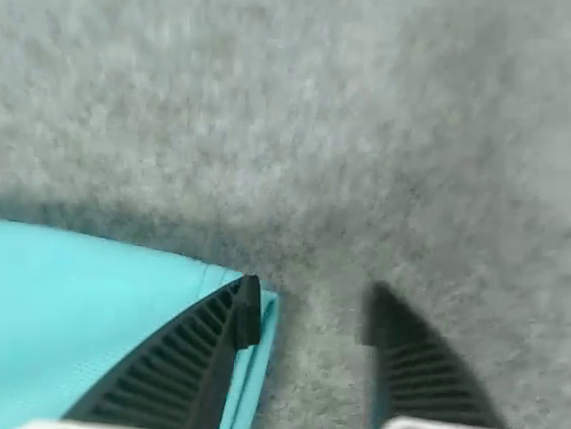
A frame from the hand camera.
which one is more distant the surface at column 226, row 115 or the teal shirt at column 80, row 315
The surface at column 226, row 115.

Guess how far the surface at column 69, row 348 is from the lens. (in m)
0.151 meters.

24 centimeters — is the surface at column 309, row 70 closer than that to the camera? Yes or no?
Yes.

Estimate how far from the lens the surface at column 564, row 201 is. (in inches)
8.0 inches.

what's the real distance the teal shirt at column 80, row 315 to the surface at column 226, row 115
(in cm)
9.2 centimeters.

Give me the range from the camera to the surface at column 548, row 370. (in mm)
197 millimeters.

